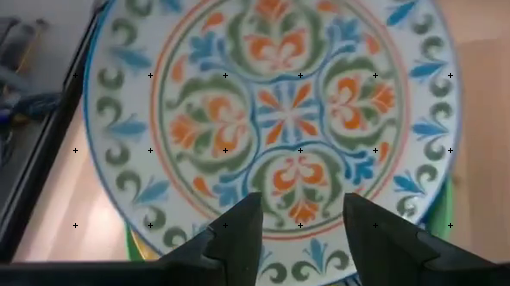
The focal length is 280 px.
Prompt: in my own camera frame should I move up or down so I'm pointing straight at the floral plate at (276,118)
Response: Up.

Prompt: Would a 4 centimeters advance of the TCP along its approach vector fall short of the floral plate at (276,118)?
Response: Yes.

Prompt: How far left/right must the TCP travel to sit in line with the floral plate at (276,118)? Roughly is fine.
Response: Left 1 centimeter.

